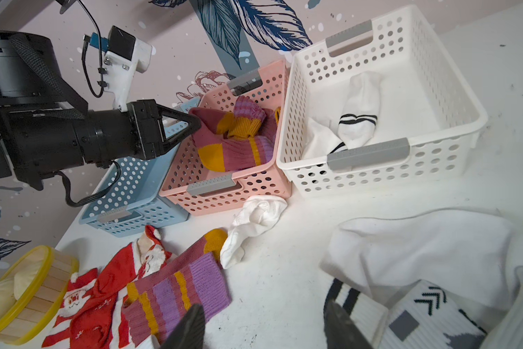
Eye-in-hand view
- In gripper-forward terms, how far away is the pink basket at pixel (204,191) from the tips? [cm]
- The along-axis distance from the fingertips to the pink basket at pixel (204,191) works out to 24.0 centimetres.
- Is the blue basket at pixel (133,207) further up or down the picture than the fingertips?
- The blue basket at pixel (133,207) is further up in the picture.
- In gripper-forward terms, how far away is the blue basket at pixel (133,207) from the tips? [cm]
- The along-axis distance from the fingertips to the blue basket at pixel (133,207) works out to 26.4 centimetres.
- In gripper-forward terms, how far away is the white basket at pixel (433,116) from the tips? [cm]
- The along-axis distance from the fingertips to the white basket at pixel (433,116) works out to 27.3 centimetres.
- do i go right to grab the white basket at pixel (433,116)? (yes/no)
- yes
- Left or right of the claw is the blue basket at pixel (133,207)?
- In this image, the blue basket at pixel (133,207) sits on the gripper's left.
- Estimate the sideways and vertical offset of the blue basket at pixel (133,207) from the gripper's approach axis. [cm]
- To center the blue basket at pixel (133,207) on the tool axis, the gripper moves 21.7 centimetres to the left and 12.1 centimetres down.
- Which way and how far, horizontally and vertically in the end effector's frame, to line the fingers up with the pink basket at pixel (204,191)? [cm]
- To center the pink basket at pixel (204,191) on the tool axis, the gripper moves 8.8 centimetres to the left and 7.9 centimetres down.
